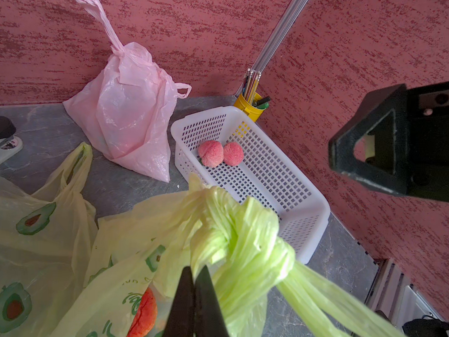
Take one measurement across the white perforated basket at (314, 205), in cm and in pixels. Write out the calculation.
Actual span ≈ 38.3 cm
Edges: (177, 119), (326, 226)
Apparent span = √((326 - 177)² + (226 - 119)²) = 183 px
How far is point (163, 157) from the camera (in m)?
0.41
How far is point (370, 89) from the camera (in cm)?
59.9
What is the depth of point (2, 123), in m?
0.34
